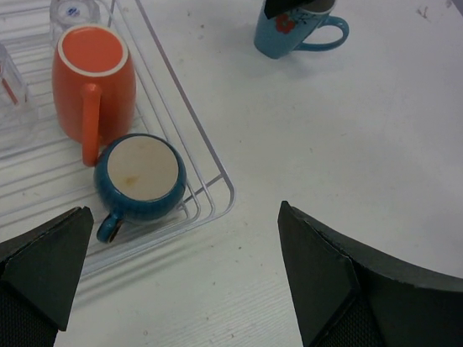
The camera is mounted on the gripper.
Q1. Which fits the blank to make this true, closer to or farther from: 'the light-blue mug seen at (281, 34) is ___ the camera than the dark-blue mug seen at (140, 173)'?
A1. farther from

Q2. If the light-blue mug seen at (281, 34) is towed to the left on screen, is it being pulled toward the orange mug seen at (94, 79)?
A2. yes

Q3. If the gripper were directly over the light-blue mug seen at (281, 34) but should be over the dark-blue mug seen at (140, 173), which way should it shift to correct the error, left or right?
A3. left

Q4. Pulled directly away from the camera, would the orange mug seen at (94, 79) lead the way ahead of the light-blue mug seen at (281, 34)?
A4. no

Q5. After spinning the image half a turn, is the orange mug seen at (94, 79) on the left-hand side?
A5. no

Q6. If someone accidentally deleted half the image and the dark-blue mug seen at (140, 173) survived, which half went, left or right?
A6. right

